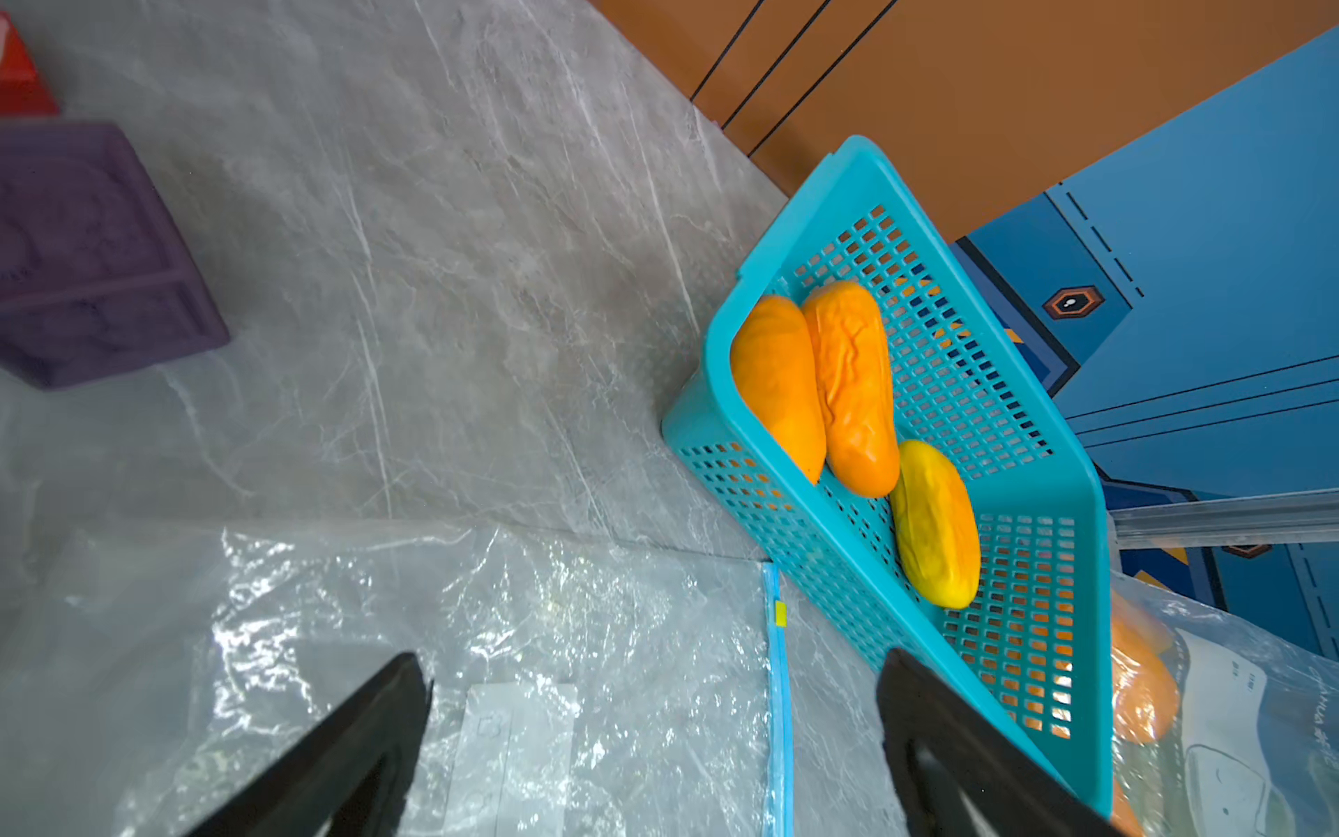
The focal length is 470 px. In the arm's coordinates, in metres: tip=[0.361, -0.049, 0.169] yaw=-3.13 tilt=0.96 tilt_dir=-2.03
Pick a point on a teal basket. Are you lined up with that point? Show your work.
Teal basket: at (1020, 652)
Where the gripper would land if lowered straight down: (475, 631)
Error right in the picture ≈ 0.368 m
Error up in the picture ≈ -0.024 m
Picture right, in the arm's axes = (cos(yaw), sin(yaw)) = (cos(-3.13), sin(-3.13)) = (-1.000, -0.012)
Picture up, in the arm's axes = (-sin(yaw), cos(yaw)) = (0.012, -1.000)
Move = error right × picture right + error up × picture up = 0.368 × (-1.000, -0.012) + (-0.024) × (0.012, -1.000) = (-0.368, 0.020) m
Target = tip + move = (0.361, -0.049) + (-0.368, 0.020) = (-0.007, -0.029) m
Distance to move = √((-0.368)² + 0.020²) = 0.369 m
Lined up (within 0.02 m)? 0.369 ≥ 0.02, so no
